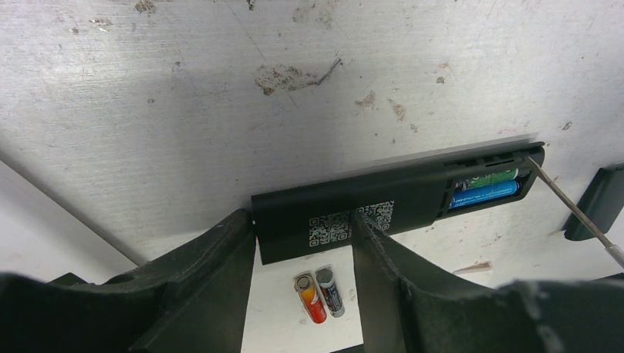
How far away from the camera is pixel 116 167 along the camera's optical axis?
0.119m

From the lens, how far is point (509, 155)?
0.166 m

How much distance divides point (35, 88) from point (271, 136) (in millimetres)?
75

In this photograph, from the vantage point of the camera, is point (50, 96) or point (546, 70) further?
point (546, 70)

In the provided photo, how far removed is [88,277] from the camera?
124 millimetres

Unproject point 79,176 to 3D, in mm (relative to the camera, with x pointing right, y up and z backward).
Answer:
(-83, 0, -118)

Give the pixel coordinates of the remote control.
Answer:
[351,214]

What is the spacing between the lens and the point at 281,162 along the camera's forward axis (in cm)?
13.9

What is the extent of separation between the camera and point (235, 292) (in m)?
0.111

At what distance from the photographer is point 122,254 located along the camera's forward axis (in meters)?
0.144

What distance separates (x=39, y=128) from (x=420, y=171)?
0.475 feet

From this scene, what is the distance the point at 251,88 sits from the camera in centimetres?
11.6

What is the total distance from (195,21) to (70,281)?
104mm

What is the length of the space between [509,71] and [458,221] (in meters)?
0.094

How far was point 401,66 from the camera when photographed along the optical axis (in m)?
0.128

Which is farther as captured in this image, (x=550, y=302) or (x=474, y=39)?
(x=474, y=39)

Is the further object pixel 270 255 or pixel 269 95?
pixel 270 255

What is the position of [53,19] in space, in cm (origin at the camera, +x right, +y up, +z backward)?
(-7.0, 4.2, -8.9)
